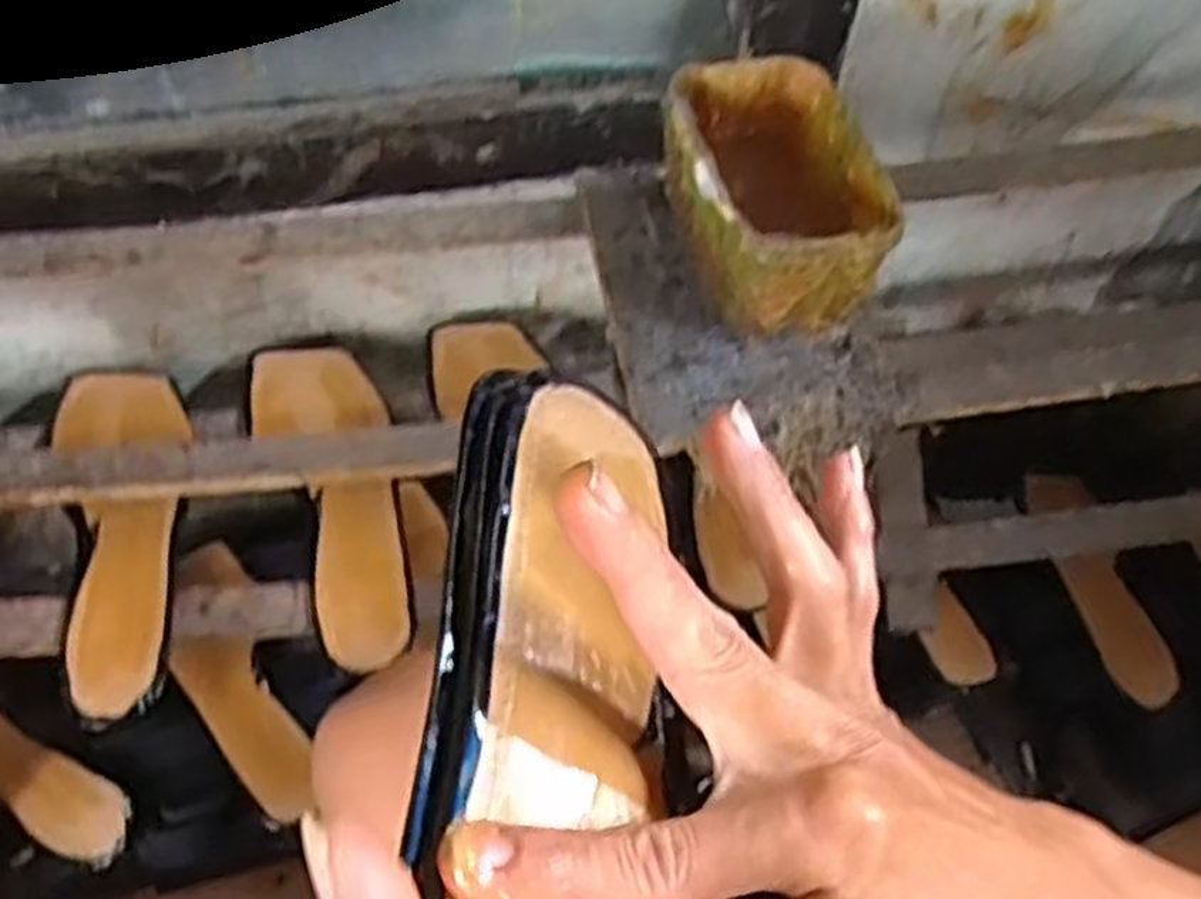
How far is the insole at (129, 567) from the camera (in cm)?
67.3
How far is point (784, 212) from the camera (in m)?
0.533
